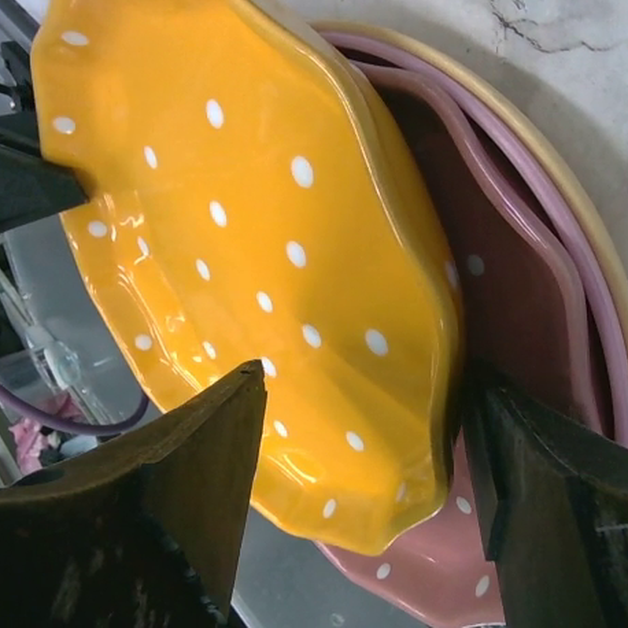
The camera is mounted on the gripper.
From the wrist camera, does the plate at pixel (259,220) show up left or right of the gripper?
My answer: left.

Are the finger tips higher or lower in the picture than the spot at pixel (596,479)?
The finger tips are higher in the picture.

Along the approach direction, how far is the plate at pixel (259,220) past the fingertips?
4.1cm.

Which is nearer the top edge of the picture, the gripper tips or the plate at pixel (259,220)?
The plate at pixel (259,220) is closer to the top edge than the gripper tips.

